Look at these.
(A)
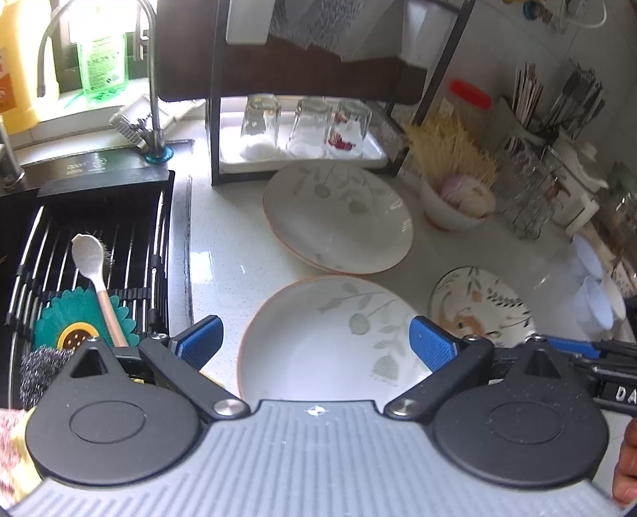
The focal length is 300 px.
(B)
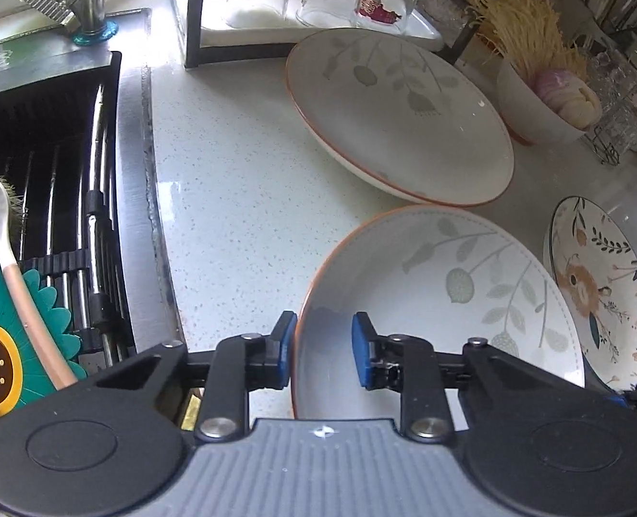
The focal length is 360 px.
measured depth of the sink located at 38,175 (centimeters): 24.2
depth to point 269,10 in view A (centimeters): 22.0
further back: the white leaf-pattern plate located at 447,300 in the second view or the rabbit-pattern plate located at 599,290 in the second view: rabbit-pattern plate
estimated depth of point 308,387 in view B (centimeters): 14.8
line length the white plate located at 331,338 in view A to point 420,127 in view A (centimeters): 31.4
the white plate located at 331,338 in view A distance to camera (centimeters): 28.7
